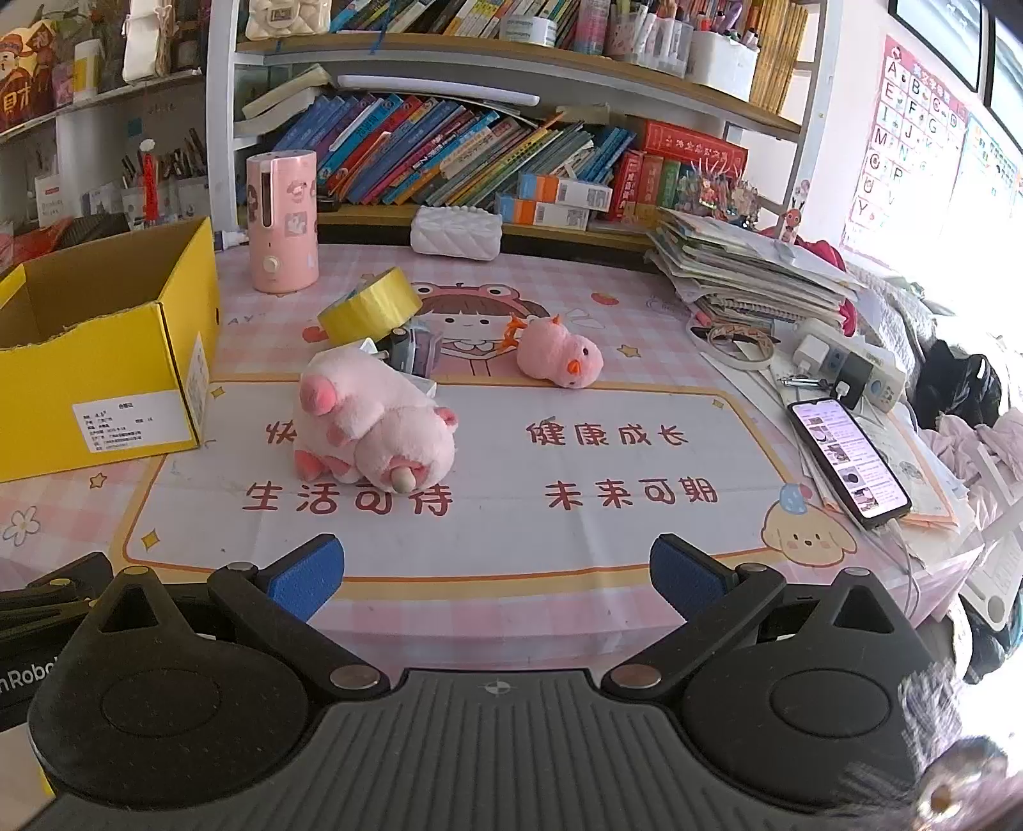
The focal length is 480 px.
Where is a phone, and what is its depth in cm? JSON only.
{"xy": [848, 464], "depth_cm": 36.0}
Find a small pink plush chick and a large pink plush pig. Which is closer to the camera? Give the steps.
Small pink plush chick: pixel (563, 358), depth ~ 39.7 cm
Large pink plush pig: pixel (371, 422), depth ~ 26.6 cm
Depths: 26.6 < 39.7
Closer: large pink plush pig
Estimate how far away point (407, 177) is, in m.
0.693
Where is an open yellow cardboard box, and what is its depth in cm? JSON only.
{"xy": [96, 384], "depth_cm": 23.7}
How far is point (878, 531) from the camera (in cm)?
31.3
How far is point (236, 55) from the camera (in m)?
0.467
